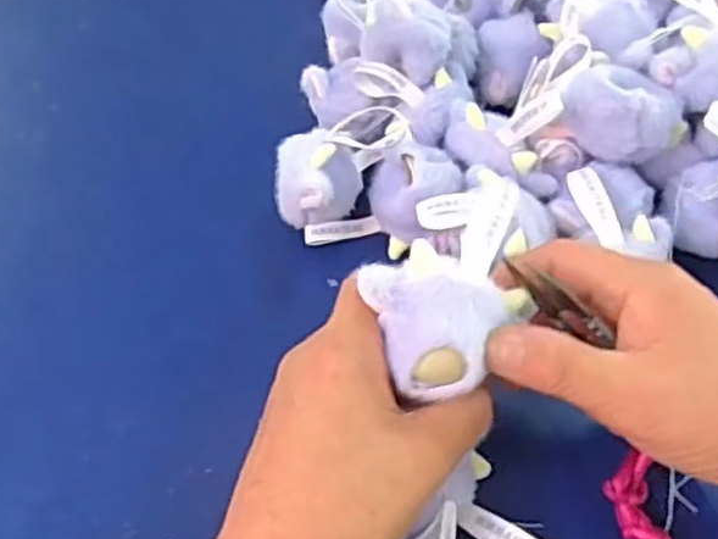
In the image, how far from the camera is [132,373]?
0.403 m

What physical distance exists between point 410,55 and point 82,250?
0.706 feet

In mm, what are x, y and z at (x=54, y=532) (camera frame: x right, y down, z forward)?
(-133, 115, 351)

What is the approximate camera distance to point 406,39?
0.441m

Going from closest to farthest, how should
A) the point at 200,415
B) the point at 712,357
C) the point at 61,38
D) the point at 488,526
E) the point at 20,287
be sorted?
the point at 712,357
the point at 488,526
the point at 200,415
the point at 20,287
the point at 61,38

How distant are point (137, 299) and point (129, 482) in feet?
0.341

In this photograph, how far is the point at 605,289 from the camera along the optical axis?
0.322 meters

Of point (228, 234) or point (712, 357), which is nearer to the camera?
point (712, 357)

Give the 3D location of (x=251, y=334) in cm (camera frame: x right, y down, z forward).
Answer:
(-5.5, 3.4, 41.4)

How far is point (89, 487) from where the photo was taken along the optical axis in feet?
1.197

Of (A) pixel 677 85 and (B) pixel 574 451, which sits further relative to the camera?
(A) pixel 677 85

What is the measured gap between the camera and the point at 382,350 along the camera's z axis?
31.4 centimetres

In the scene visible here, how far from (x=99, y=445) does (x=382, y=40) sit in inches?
10.22

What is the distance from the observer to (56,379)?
40.1 centimetres

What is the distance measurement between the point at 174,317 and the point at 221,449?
0.267 feet

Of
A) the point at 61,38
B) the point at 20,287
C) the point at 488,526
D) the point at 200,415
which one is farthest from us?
the point at 61,38

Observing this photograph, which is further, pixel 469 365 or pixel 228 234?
pixel 228 234

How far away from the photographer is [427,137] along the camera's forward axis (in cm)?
45.6

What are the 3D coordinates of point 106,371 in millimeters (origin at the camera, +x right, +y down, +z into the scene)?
(-127, 51, 404)

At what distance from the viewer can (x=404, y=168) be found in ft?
1.408

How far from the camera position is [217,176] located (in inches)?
18.79

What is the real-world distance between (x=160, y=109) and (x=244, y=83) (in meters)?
0.058

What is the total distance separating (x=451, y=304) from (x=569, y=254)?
0.204 feet
